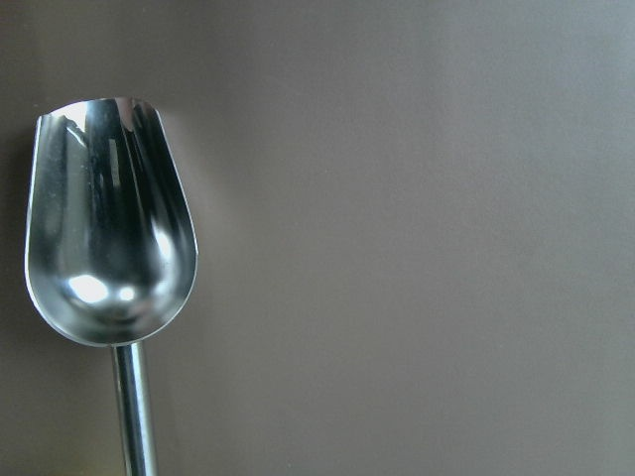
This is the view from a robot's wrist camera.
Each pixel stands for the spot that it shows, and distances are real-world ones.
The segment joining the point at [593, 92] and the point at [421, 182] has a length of 13 cm.
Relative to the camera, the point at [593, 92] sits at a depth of 31 cm.
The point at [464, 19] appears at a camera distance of 29 cm.
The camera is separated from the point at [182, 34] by 28 cm.
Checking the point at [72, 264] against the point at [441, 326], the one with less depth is the point at [72, 264].
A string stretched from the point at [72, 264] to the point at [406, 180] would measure 21 cm.
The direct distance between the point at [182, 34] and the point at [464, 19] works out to 18 cm.
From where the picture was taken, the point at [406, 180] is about 31 cm away.
